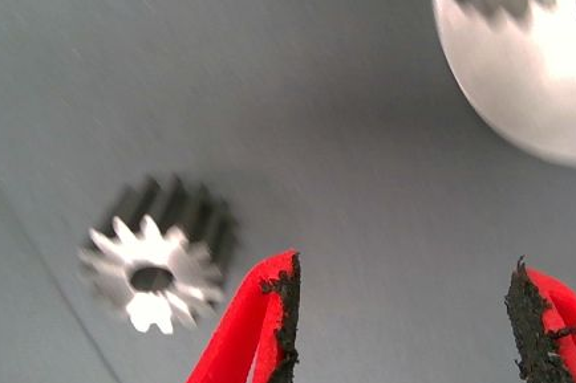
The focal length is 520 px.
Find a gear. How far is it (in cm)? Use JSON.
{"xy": [149, 260], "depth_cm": 18.7}
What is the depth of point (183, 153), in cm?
19.2
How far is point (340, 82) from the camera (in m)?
0.182
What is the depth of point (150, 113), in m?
0.183
